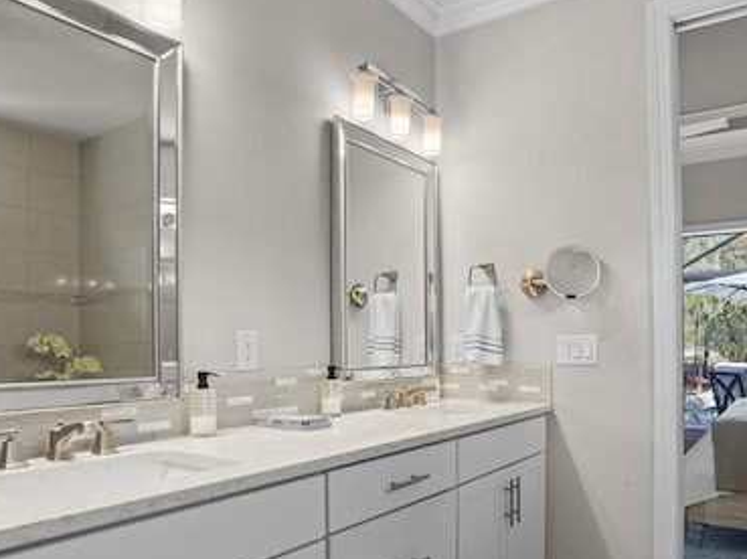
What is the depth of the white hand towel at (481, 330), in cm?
266.6
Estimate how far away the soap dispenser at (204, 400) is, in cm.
174.1
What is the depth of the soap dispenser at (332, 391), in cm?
223.4
